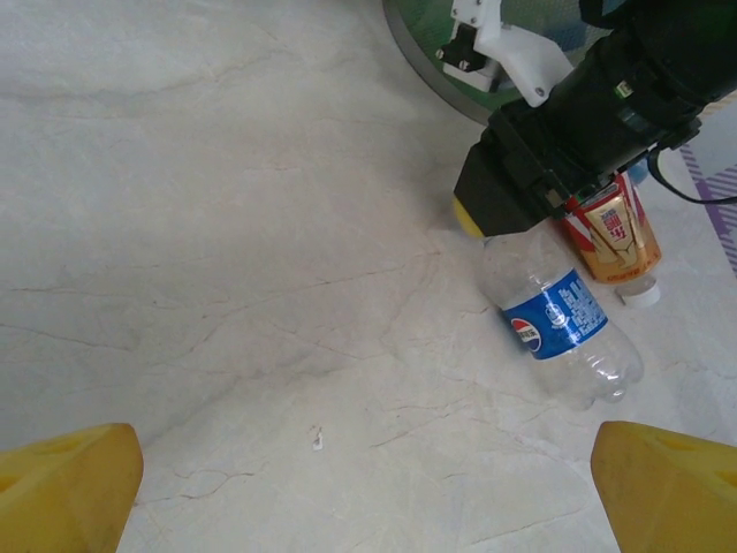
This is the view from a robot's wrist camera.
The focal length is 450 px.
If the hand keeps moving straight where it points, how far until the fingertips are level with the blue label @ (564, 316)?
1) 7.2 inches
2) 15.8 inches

1

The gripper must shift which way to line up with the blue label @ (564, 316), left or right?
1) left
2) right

2

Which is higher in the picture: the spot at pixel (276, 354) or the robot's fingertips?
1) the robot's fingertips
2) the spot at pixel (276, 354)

2

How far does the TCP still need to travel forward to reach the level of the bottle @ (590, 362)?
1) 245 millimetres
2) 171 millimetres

2

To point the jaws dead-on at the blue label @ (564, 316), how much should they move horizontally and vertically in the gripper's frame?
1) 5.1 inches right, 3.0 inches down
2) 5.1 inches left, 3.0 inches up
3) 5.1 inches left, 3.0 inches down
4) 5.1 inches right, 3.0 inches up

1

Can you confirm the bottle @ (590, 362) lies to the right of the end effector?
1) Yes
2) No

1

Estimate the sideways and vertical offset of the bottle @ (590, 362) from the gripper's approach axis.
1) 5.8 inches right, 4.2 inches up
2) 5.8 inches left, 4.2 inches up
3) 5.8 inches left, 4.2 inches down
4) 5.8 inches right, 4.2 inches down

4

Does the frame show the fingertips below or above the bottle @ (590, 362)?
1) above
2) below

2

